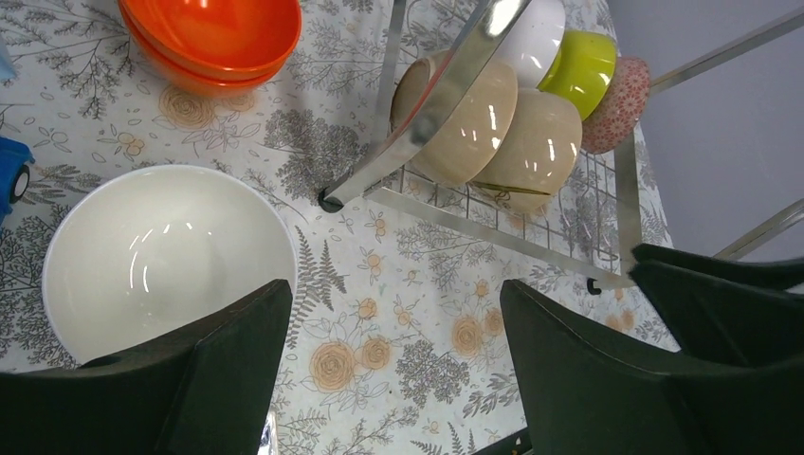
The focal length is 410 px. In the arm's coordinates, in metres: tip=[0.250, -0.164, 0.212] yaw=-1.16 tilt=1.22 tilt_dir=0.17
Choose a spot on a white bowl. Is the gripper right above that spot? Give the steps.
White bowl: pixel (172, 242)
Spot straight below the gripper: (260, 316)
Gap right in the image: about -0.069 m
Gap up in the image: about 0.040 m
Image right, in the arm's axes = (cos(yaw), sin(yaw)) = (cos(-1.16), sin(-1.16)) = (0.399, -0.917)
Image up, in the arm's axes = (-sin(yaw), cos(yaw)) = (0.917, 0.399)
Move = gap right * image right + gap up * image up = -0.069 * (0.399, -0.917) + 0.040 * (0.917, 0.399) = (0.009, 0.079) m
Goal = tip + move = (0.250, -0.164) + (0.009, 0.079) = (0.259, -0.085) m
Length of the move = sqrt(0.009^2 + 0.079^2) = 0.080 m
Lined up (within 0.02 m)? 0.080 >= 0.02, so no
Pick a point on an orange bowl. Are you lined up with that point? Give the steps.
Orange bowl: pixel (227, 38)
Spot straight below the gripper: (260, 316)
Gap right in the image: about -0.056 m
Gap up in the image: about 0.192 m
Image right, in the arm's axes = (cos(yaw), sin(yaw)) = (cos(-1.16), sin(-1.16)) = (0.399, -0.917)
Image up, in the arm's axes = (-sin(yaw), cos(yaw)) = (0.917, 0.399)
Move = gap right * image right + gap up * image up = -0.056 * (0.399, -0.917) + 0.192 * (0.917, 0.399) = (0.154, 0.128) m
Goal = tip + move = (0.250, -0.164) + (0.154, 0.128) = (0.404, -0.036) m
Length of the move = sqrt(0.154^2 + 0.128^2) = 0.200 m
Lined up (within 0.02 m)? 0.200 >= 0.02, so no
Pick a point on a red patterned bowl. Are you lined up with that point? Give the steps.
Red patterned bowl: pixel (610, 123)
Spot straight below the gripper: (260, 316)
Gap right in the image: about 0.328 m
Gap up in the image: about 0.215 m
Image right, in the arm's axes = (cos(yaw), sin(yaw)) = (cos(-1.16), sin(-1.16)) = (0.399, -0.917)
Image up, in the arm's axes = (-sin(yaw), cos(yaw)) = (0.917, 0.399)
Move = gap right * image right + gap up * image up = 0.328 * (0.399, -0.917) + 0.215 * (0.917, 0.399) = (0.328, -0.215) m
Goal = tip + move = (0.250, -0.164) + (0.328, -0.215) = (0.578, -0.379) m
Length of the move = sqrt(0.328^2 + (-0.215)^2) = 0.392 m
Lined up (within 0.02 m)? 0.392 >= 0.02, so no
